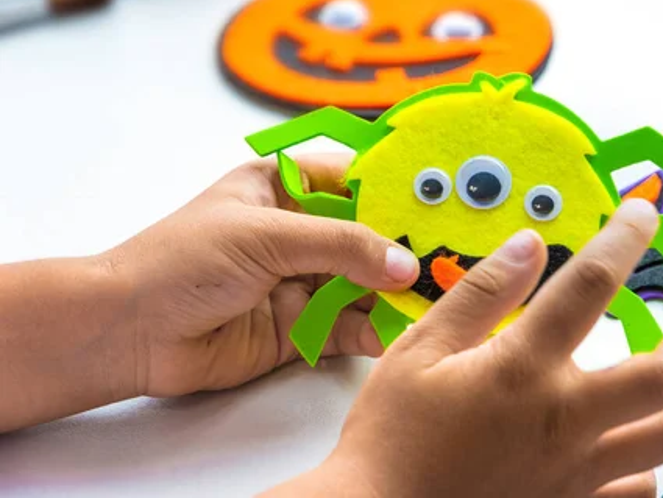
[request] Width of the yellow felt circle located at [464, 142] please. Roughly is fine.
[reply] 0.06 m.
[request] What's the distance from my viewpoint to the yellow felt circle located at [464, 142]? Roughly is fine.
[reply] 0.46 m.
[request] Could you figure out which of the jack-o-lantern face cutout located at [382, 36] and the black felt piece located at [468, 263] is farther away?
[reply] The jack-o-lantern face cutout.
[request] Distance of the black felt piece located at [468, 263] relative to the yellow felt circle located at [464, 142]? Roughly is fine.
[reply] 0.03 m.
